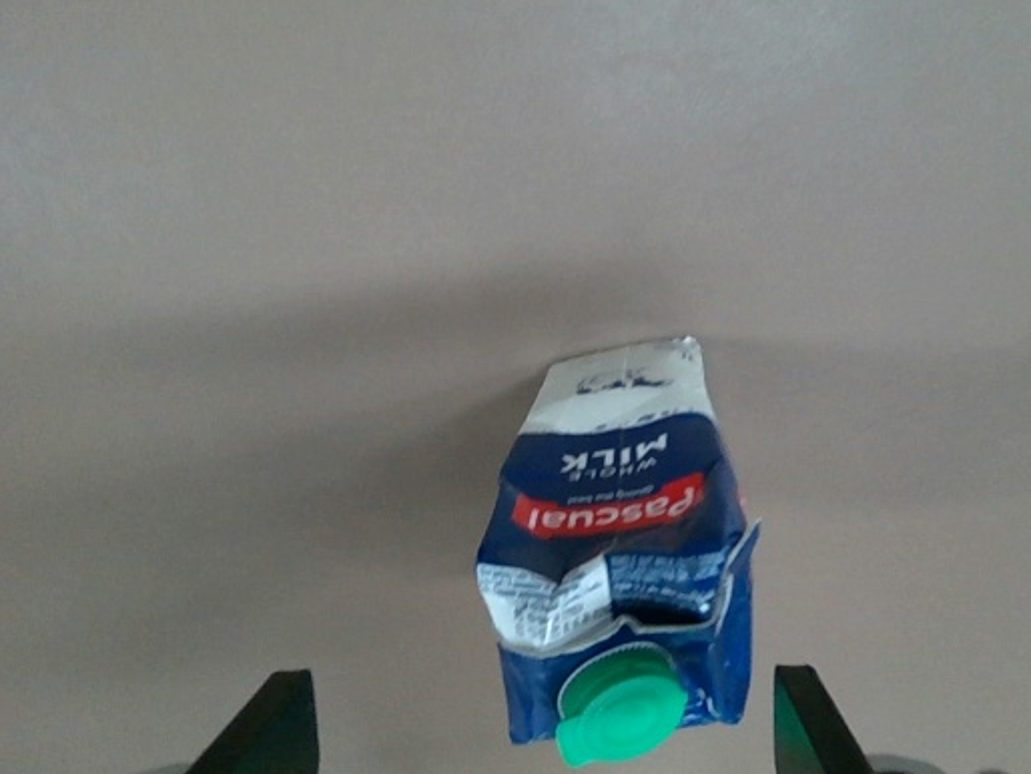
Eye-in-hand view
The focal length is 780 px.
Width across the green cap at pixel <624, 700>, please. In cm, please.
It's about 3.4 centimetres across.
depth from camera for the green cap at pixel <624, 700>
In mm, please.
Estimated at 194 millimetres.
